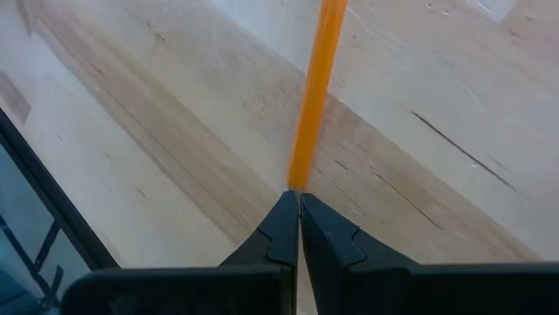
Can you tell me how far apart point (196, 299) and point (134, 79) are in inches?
5.57

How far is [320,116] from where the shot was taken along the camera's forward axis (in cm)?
10.8

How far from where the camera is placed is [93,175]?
0.535 feet

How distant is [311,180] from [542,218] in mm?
72

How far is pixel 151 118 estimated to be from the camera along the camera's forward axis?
14.3 centimetres

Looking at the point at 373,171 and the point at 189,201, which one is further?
the point at 189,201

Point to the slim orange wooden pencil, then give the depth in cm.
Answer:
(312,96), 10.7 cm

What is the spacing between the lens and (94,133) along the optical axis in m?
0.16

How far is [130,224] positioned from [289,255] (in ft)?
0.41

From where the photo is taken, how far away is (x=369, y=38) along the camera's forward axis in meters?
0.10

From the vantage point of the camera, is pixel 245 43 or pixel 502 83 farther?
pixel 245 43

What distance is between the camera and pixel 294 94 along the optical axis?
11.3 centimetres

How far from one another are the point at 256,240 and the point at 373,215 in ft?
0.17

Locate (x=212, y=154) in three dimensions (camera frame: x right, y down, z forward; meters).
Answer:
(-0.030, -0.001, 0.130)

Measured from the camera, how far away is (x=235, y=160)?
0.12 meters

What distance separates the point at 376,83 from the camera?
100 millimetres

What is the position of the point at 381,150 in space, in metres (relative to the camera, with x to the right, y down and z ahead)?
(0.037, -0.002, 0.101)
